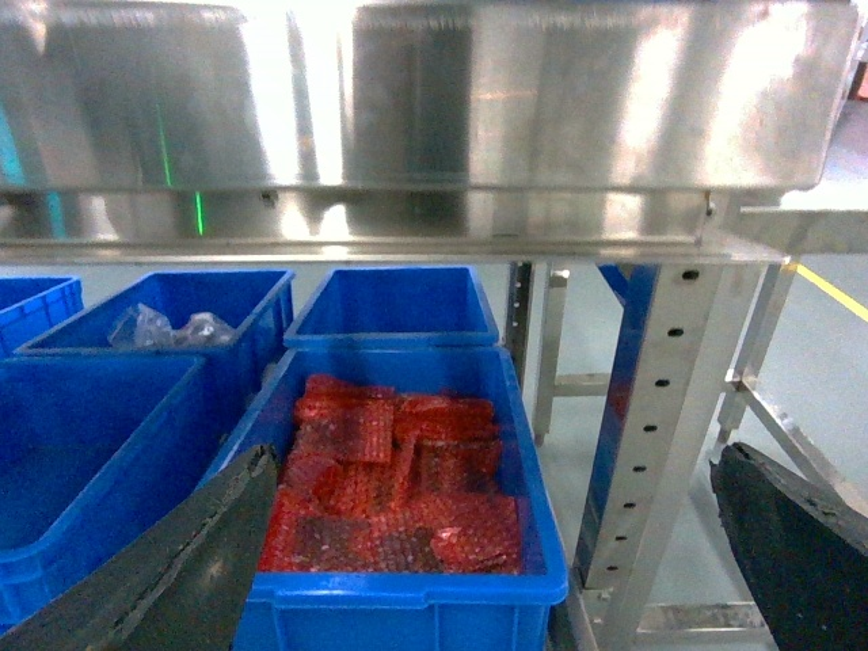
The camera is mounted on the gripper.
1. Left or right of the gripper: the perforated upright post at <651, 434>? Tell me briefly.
Right for the perforated upright post at <651, 434>.
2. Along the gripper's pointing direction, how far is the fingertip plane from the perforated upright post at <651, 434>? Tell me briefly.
Still 29.4cm.
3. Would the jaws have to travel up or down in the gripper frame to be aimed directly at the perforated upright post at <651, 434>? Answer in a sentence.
It's down in the gripper's frame.
